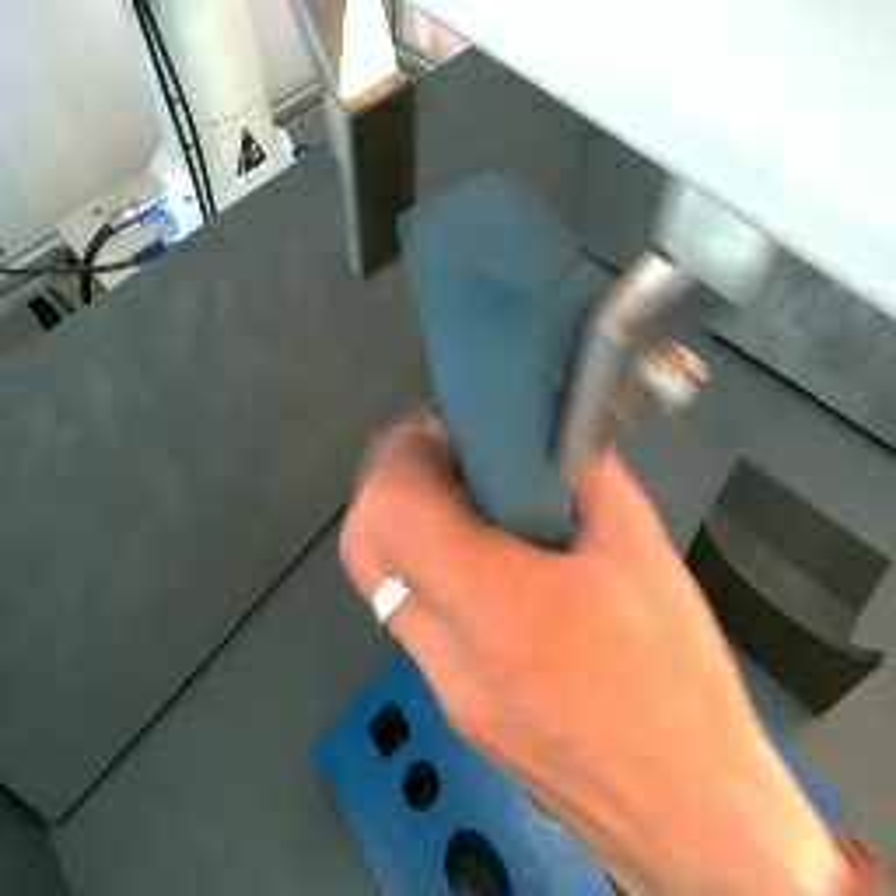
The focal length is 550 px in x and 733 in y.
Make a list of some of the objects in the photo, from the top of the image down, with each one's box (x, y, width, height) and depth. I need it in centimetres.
1. dark gray curved block: [690, 458, 199, 256]; 44.1 cm
2. blue board with holes: [315, 658, 529, 238]; 34.5 cm

